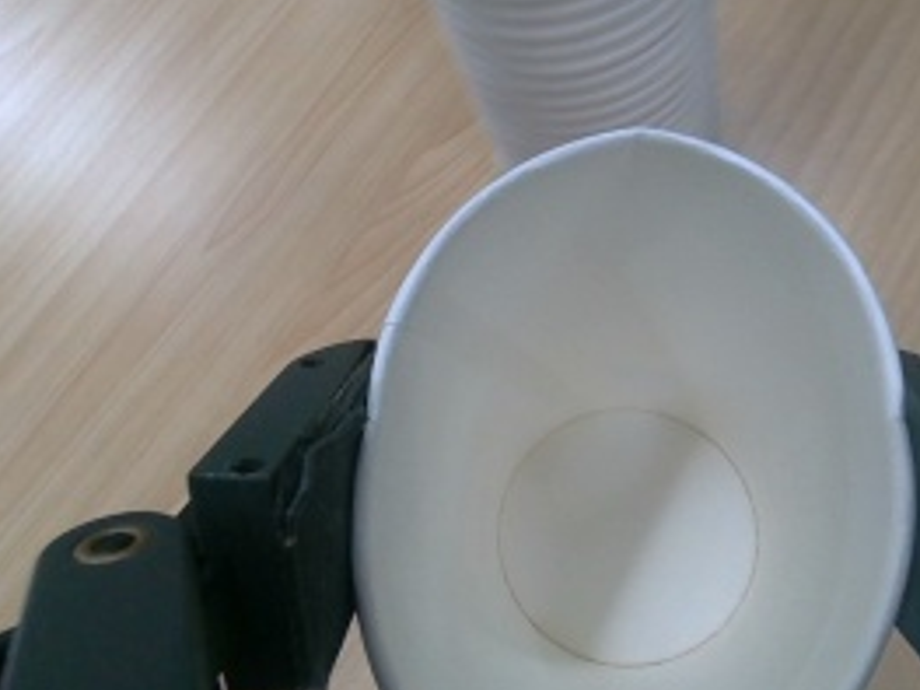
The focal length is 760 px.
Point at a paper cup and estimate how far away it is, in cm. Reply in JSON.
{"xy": [585, 57], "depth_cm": 18.0}
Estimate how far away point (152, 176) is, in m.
0.295
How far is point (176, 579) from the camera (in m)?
0.066
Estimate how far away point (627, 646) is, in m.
0.122
